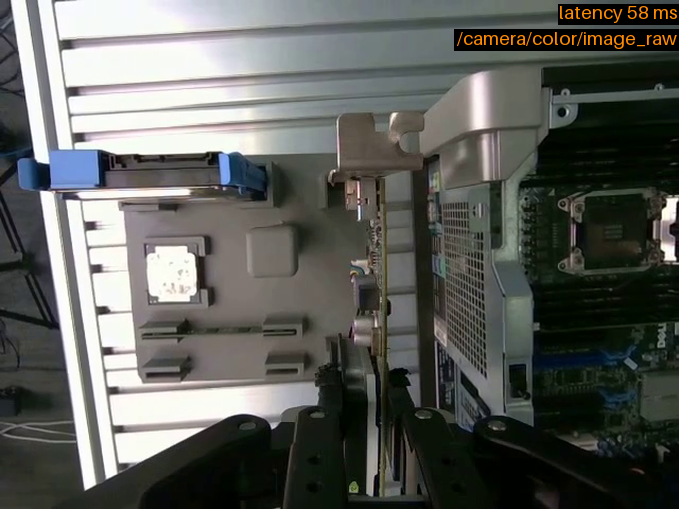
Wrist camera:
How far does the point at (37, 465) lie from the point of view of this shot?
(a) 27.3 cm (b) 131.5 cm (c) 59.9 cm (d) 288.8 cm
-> (b)
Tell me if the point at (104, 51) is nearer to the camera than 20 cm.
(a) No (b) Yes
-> (a)
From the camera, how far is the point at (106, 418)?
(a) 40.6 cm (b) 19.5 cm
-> (a)
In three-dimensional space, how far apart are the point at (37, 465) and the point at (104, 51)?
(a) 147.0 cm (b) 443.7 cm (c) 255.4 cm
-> (a)
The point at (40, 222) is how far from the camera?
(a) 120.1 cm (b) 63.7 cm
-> (a)
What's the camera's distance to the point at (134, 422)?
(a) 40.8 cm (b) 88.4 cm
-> (a)
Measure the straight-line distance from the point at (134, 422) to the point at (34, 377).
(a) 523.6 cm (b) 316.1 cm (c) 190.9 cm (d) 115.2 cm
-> (d)
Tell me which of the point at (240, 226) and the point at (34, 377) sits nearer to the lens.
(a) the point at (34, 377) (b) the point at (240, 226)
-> (b)
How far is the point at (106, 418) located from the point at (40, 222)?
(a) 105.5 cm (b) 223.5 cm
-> (a)
